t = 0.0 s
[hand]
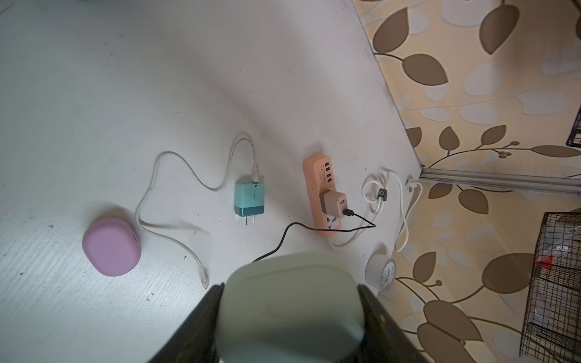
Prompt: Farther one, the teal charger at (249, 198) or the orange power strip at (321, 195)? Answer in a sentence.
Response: The orange power strip is further.

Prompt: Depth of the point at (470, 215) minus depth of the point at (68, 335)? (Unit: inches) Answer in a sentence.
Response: The point at (470, 215) is 17.7in farther back.

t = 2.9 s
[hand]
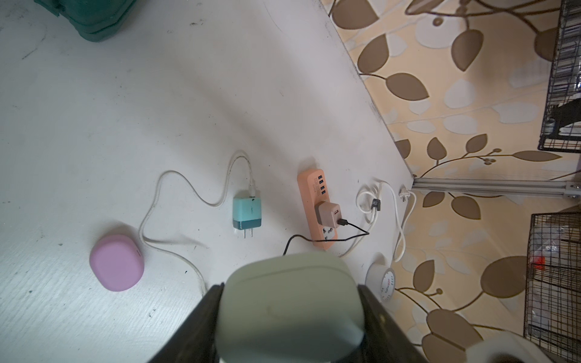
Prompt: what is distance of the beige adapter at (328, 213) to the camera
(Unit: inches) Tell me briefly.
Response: About 14.7in.

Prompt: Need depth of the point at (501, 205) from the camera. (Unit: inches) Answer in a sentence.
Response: It's about 25.1in away.

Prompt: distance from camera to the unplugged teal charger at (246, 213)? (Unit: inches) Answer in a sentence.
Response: I'd estimate 12.3in.

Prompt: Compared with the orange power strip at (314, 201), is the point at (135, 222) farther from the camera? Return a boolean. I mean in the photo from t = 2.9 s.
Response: false

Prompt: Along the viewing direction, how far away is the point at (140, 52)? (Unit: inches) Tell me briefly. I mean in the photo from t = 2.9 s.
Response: Estimated at 9.6in.

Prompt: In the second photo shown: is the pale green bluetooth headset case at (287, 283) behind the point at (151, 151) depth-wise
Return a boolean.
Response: false

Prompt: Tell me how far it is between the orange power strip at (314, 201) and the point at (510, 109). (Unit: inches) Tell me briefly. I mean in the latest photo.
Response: Somewhere around 19.8in.

